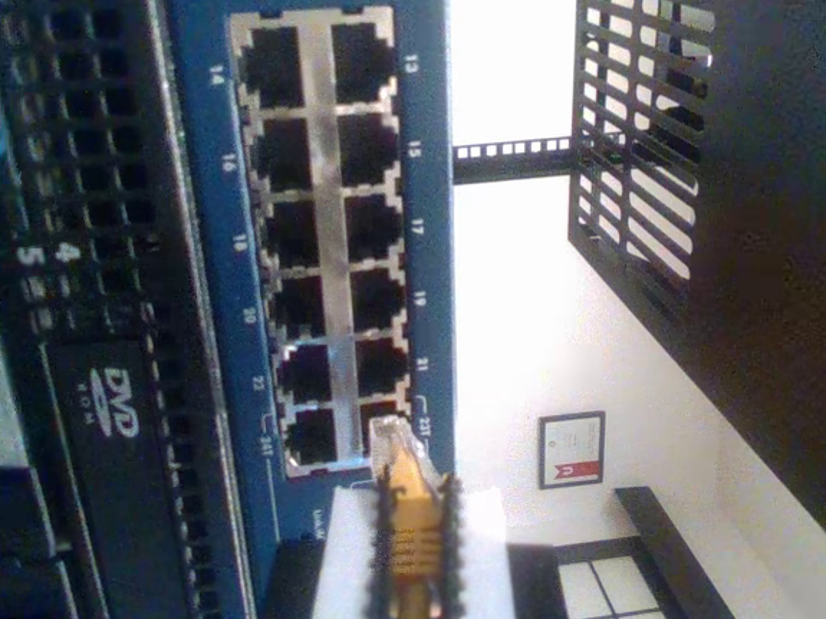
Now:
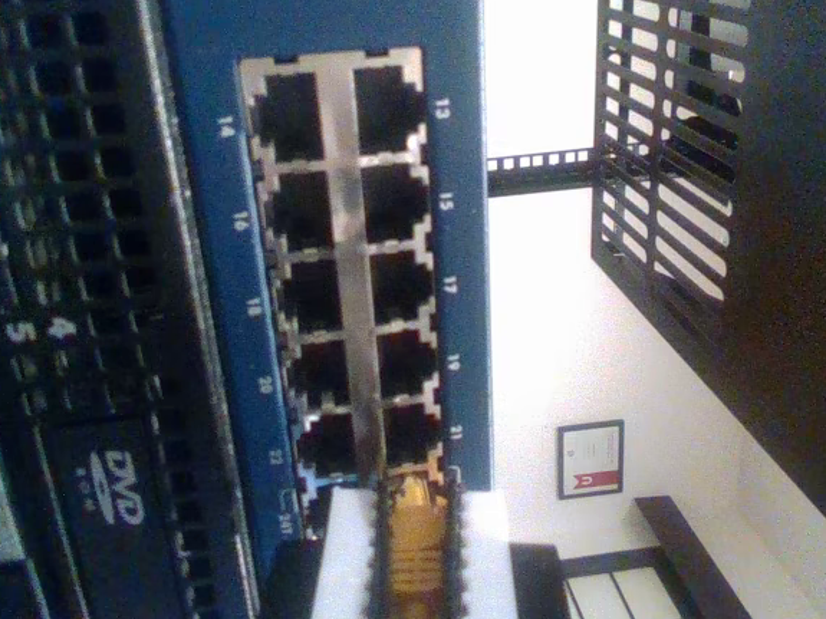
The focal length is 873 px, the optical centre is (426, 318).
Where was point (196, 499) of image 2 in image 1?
[185, 414]
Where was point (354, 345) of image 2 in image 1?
[329, 281]
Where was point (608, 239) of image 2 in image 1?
[584, 222]
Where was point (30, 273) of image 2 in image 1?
[40, 201]
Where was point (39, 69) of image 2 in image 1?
[53, 17]
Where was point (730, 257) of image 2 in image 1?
[696, 235]
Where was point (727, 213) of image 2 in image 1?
[694, 193]
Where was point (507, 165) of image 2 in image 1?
[490, 152]
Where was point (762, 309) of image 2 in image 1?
[724, 283]
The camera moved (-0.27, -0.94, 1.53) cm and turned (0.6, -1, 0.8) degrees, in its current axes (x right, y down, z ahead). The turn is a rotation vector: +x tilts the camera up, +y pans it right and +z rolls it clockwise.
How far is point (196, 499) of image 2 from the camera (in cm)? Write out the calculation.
Same point in image 1: (185, 414)
Lens distortion: small
Without the rotation = (185, 414) rotated by (-0.6, 1, -0.8) degrees = (202, 426)
Parallax in y = 426 - 499 = -73 px
Pixels from centre = 426 - 318 = 108 px
Depth = (focal length * move down - pixels from centre * move ahead) / parallax = (873 * (-0.94) - 108 * 1.53) / (-73) = (-820.62 - 165.24) / (-73) = -985.86 / (-73) = 13.5 cm
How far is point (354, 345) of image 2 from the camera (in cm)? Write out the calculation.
Same point in image 1: (329, 281)
Lens distortion: small
Without the rotation = (329, 281) rotated by (-0.6, 1, -0.8) degrees = (344, 291)
Parallax in y = 291 - 345 = -54 px
Pixels from centre = 291 - 318 = -27 px
Depth = (focal length * move down - pixels from centre * move ahead) / parallax = (873 * (-0.94) - (-27) * 1.53) / (-54) = (-820.62 - (-41.31)) / (-54) = -779.31 / (-54) = 14.4 cm
